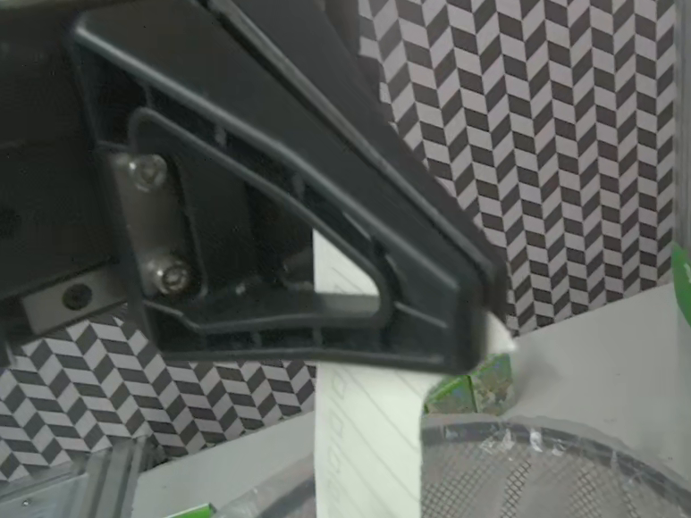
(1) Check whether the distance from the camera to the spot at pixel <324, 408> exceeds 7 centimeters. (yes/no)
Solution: Yes
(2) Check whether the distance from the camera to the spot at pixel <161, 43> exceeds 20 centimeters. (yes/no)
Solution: No
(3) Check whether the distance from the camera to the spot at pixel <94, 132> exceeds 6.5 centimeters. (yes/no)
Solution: Yes
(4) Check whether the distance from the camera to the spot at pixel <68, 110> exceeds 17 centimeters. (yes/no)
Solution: No
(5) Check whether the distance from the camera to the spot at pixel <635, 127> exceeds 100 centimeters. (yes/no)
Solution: No
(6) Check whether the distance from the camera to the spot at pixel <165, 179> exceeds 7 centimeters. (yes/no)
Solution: Yes
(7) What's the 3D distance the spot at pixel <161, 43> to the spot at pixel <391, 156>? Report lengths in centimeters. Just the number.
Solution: 4.3
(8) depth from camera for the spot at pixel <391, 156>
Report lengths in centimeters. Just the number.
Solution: 8.9
